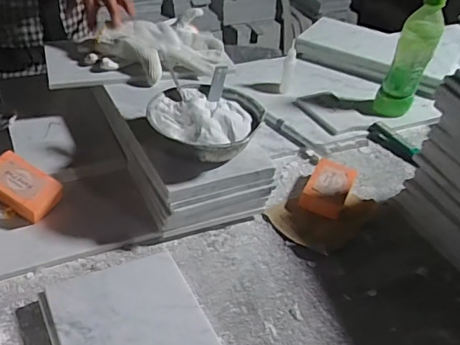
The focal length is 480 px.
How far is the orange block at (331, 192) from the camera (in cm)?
68.8
